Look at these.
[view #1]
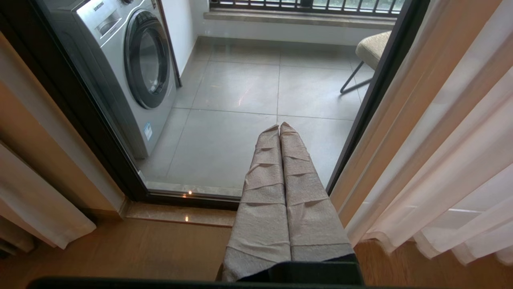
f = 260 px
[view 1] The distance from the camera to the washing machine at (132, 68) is 43 inches.
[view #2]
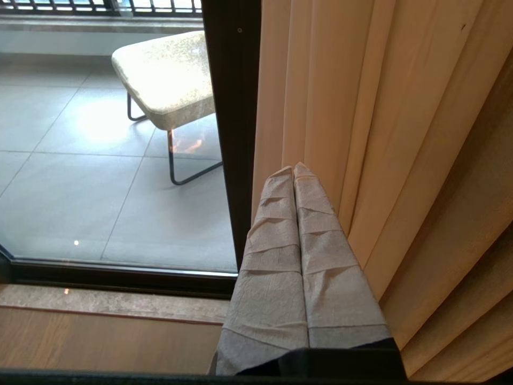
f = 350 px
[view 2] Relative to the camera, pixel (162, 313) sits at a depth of 46 inches.
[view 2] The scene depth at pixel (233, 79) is 23 inches.
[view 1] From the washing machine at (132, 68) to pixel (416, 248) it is 60 inches.
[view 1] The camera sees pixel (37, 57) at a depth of 26 inches.
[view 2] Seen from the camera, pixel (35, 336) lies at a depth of 45 inches.
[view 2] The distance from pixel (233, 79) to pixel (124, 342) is 38 inches.
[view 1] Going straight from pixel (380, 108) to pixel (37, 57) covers 33 inches.
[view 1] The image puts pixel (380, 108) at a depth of 20 inches.
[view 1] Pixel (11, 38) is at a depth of 24 inches.
